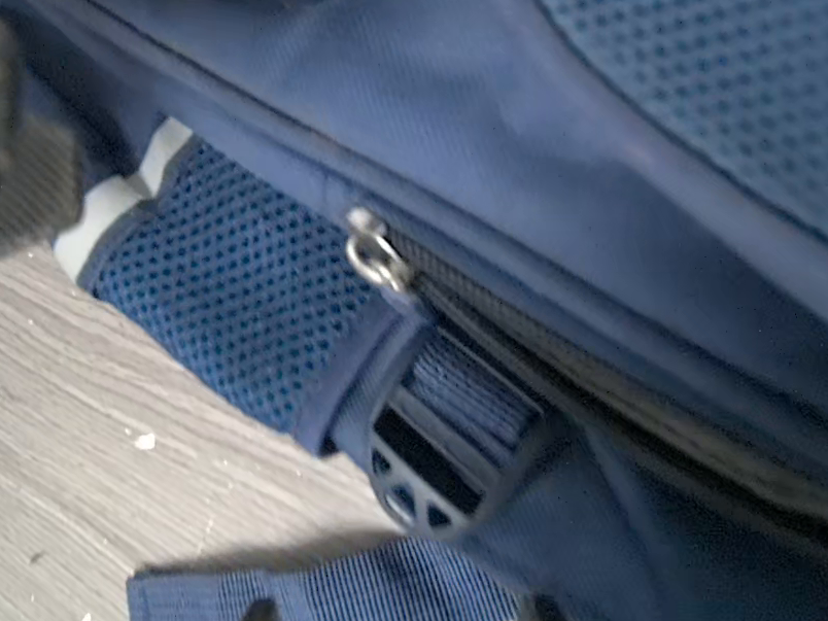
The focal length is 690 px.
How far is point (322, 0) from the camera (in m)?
0.12
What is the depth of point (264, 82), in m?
0.12
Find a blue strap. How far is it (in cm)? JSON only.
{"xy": [315, 615], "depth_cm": 17.0}
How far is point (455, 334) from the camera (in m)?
0.12
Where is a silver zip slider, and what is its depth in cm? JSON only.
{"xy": [377, 254], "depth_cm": 11.5}
